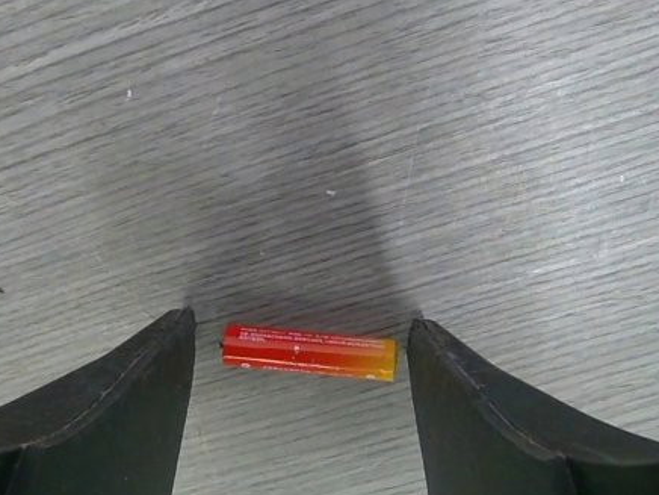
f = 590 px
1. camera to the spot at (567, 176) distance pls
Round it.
0.14 m
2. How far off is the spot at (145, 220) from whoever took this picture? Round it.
0.14 m
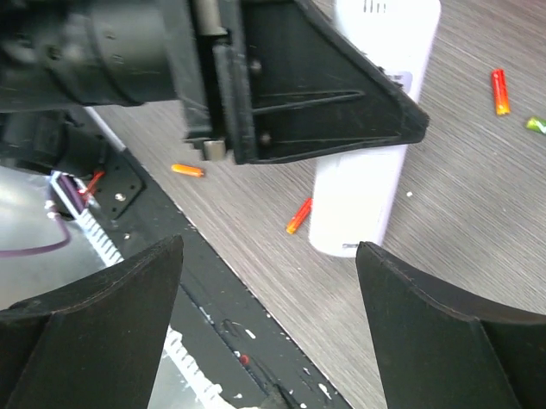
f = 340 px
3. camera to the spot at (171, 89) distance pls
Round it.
0.14 m
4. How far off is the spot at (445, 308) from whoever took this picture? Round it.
0.07 m
